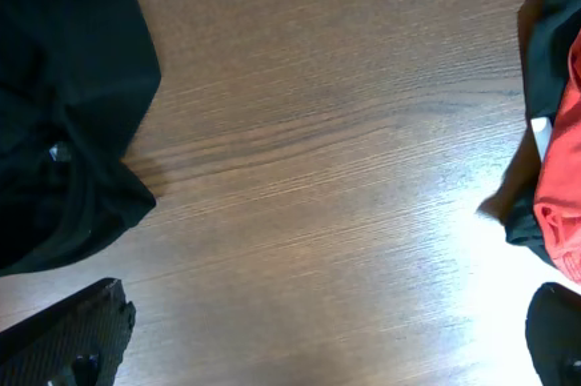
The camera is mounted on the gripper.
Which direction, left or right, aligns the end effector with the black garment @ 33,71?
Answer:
left
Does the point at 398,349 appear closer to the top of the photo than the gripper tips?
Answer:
no
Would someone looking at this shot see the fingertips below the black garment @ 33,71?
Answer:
yes
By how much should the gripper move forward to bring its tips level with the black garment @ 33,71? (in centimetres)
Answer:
21.8
